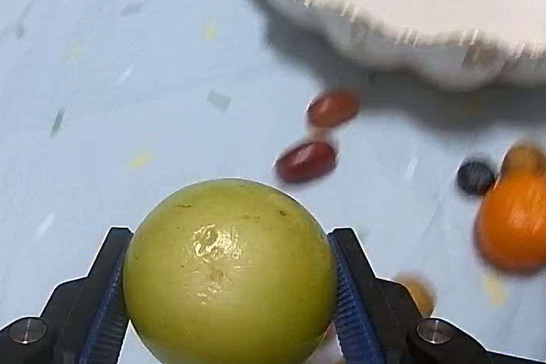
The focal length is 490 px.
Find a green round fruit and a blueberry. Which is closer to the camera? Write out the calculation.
Green round fruit: pixel (228, 276), depth: about 8.5 cm
Blueberry: pixel (478, 176), depth: about 22.0 cm
Compare the depths: 8.5 < 22.0
Closer to the camera: green round fruit
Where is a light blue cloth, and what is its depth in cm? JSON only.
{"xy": [119, 69], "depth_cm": 31.2}
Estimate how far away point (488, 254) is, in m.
0.193
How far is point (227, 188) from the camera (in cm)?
9.9
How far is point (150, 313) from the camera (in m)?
0.086
